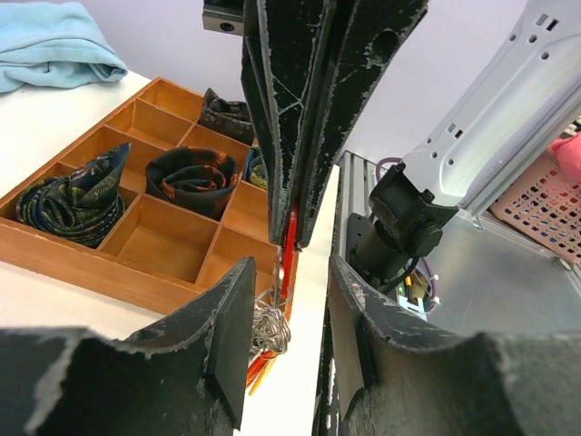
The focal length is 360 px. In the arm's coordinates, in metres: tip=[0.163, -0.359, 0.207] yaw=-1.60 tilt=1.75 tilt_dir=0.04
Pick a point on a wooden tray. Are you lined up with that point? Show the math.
Wooden tray: at (164, 253)
Where the gripper would land if lowered vertically: (290, 263)
Offset right in the picture ≈ -0.069 m
Offset up in the picture ≈ 0.155 m
Picture right, in the arm's axes = (cos(yaw), sin(yaw)) = (cos(-1.60), sin(-1.60)) = (-0.029, -1.000)
Picture up, in the arm's axes = (-sin(yaw), cos(yaw)) = (1.000, -0.029)
Move = offset right * picture right + offset up * picture up = -0.069 * (-0.029, -1.000) + 0.155 * (1.000, -0.029) = (0.157, 0.065) m
Target = tip + move = (0.163, -0.359) + (0.157, 0.065) = (0.320, -0.294) m
Length of the move = sqrt(0.157^2 + 0.065^2) = 0.170 m
Lined up (within 0.02 m)? 0.170 >= 0.02, so no
